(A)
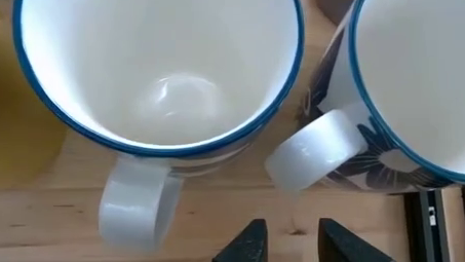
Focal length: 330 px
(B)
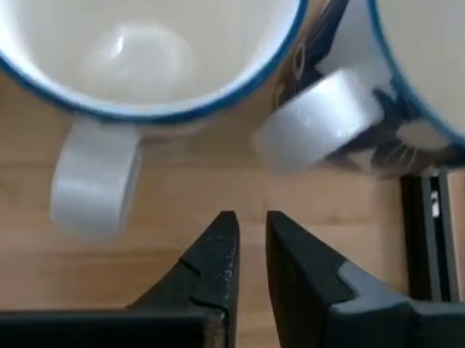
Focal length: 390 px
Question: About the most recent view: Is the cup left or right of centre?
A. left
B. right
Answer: B

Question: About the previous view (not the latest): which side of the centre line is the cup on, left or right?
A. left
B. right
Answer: A

